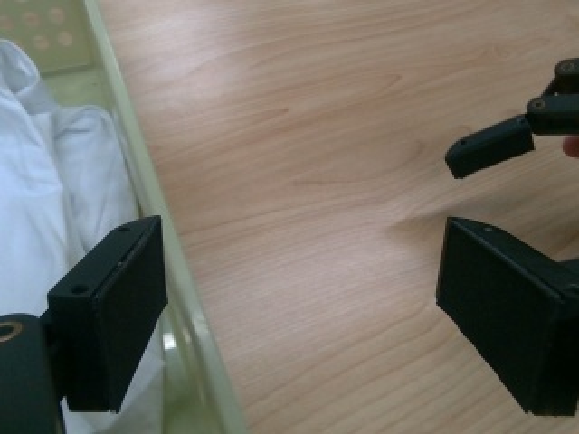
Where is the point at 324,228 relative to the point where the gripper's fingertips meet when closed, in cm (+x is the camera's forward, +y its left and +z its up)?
(11.5, -1.7, 0.1)

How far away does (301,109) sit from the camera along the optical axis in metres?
0.275

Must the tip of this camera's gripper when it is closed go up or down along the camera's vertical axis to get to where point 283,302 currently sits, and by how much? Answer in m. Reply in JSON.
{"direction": "down", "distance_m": 0.037}

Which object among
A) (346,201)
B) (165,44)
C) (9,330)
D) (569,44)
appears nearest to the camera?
(9,330)

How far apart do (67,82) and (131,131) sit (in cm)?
15.8

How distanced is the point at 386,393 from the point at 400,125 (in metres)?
0.176

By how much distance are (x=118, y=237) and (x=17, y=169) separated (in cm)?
14.5

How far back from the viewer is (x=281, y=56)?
0.300 metres

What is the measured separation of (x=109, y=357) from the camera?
6.8 centimetres

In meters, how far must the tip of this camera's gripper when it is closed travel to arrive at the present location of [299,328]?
0.097

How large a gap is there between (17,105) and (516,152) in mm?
257

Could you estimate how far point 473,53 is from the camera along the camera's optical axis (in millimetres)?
334

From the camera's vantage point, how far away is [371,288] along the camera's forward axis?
0.702 feet

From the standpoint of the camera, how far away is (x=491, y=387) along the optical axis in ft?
0.643

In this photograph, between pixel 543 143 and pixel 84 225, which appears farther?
pixel 543 143

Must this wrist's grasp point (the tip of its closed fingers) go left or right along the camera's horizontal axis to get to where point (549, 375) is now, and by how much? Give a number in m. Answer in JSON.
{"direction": "right", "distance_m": 0.041}

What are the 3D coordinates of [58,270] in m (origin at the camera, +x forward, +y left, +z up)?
(0.147, 0.090, -0.021)

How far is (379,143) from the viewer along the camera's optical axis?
268 millimetres

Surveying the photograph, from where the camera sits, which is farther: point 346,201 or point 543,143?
point 543,143

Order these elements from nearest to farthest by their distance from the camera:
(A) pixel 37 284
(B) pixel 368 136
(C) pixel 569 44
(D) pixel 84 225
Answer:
(A) pixel 37 284 → (D) pixel 84 225 → (B) pixel 368 136 → (C) pixel 569 44

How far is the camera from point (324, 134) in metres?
0.266

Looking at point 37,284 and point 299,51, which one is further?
point 299,51

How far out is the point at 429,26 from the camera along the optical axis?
34.6cm

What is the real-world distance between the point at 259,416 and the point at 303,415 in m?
0.020

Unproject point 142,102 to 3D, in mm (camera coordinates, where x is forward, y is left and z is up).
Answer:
(259, 99, 77)

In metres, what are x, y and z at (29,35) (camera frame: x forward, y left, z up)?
(0.237, 0.164, 0.115)
